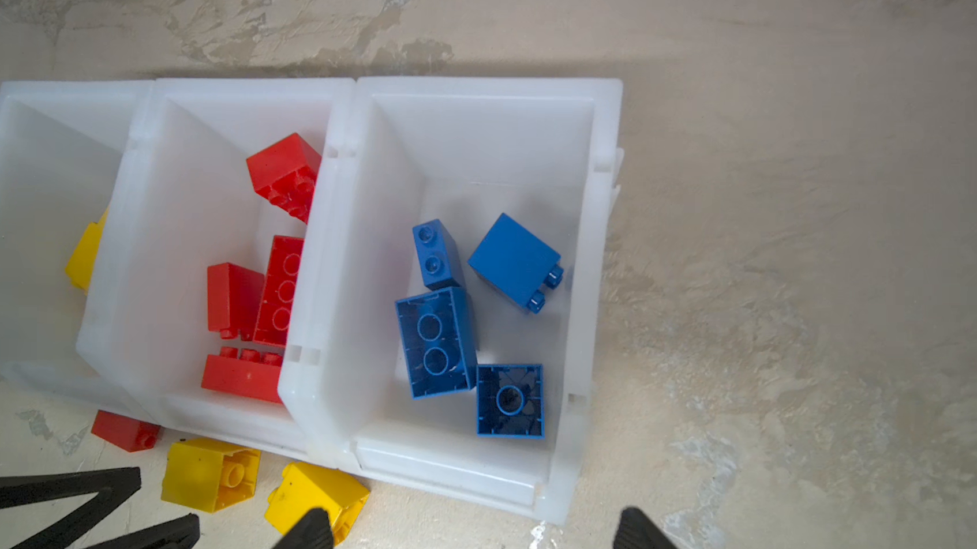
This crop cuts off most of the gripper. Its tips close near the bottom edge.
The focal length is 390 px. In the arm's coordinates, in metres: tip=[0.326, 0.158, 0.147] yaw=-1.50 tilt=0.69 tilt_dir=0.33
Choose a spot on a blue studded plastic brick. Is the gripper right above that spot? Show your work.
Blue studded plastic brick: at (435, 324)
Where the gripper would land: (515, 473)
Error right in the image ≈ -0.039 m
Error up in the image ≈ 0.066 m
Image right, in the arm's axes = (cos(yaw), sin(yaw)) = (cos(-1.50), sin(-1.50)) = (0.071, -0.997)
Image up, in the arm's axes = (-sin(yaw), cos(yaw)) = (0.997, 0.071)
Move = error right × image right + error up × image up = -0.039 × (0.071, -0.997) + 0.066 × (0.997, 0.071) = (0.063, 0.044) m
Goal = tip + move = (0.326, 0.158) + (0.063, 0.044) = (0.389, 0.202) m
Distance to move = √(0.063² + 0.044²) = 0.077 m
Lined up (within 0.02 m)? 0.077 ≥ 0.02, so no
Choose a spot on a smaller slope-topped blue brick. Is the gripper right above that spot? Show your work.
Smaller slope-topped blue brick: at (512, 259)
Where the gripper would land: (515, 473)
Error right in the image ≈ -0.001 m
Error up in the image ≈ 0.097 m
Image right, in the arm's axes = (cos(yaw), sin(yaw)) = (cos(-1.50), sin(-1.50)) = (0.071, -0.997)
Image up, in the arm's axes = (-sin(yaw), cos(yaw)) = (0.997, 0.071)
Move = error right × image right + error up × image up = -0.001 × (0.071, -0.997) + 0.097 × (0.997, 0.071) = (0.097, 0.008) m
Goal = tip + move = (0.326, 0.158) + (0.097, 0.008) = (0.423, 0.166) m
Distance to move = √(0.097² + 0.008²) = 0.097 m
Lined up (within 0.02 m)? 0.097 ≥ 0.02, so no
